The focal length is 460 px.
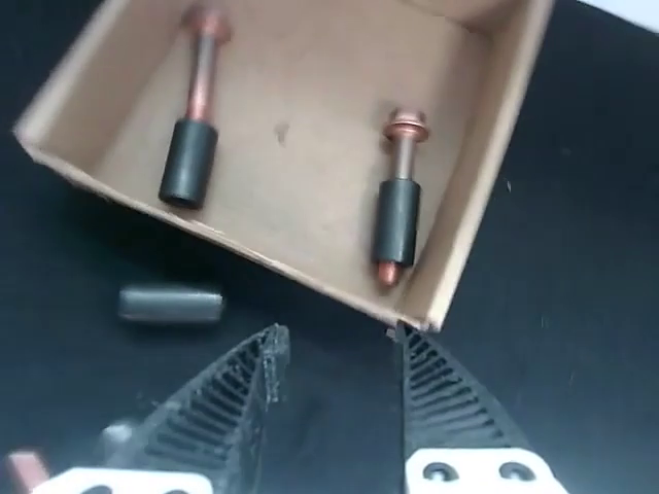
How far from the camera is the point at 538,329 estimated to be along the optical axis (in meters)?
0.195

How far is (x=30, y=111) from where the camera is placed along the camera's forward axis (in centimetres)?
18.9

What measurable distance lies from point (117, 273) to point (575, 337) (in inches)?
7.46

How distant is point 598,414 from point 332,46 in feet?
0.630

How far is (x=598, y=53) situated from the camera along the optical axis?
0.211 m

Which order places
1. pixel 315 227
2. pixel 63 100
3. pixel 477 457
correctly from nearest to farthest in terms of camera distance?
pixel 477 457, pixel 63 100, pixel 315 227

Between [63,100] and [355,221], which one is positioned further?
[355,221]

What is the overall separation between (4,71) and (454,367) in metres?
0.209

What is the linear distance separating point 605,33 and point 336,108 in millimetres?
129

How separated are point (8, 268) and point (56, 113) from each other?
0.070 metres

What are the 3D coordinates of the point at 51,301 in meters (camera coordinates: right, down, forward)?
(-0.114, 0.021, 0.183)

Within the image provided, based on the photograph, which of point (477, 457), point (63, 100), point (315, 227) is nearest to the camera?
point (477, 457)

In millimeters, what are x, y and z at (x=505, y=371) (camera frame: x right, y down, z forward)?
(68, 51, 193)

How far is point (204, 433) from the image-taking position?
0.277 ft

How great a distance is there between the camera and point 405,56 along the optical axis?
0.204m

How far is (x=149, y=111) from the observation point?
0.193 m

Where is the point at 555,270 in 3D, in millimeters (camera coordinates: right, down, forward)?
(91, 10, 199)

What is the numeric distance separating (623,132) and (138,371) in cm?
22.9

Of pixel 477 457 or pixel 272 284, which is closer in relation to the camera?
pixel 477 457

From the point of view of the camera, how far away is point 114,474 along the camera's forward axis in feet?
0.242

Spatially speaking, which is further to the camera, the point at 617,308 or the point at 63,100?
the point at 617,308

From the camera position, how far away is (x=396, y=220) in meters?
0.183

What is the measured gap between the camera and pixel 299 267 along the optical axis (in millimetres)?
189
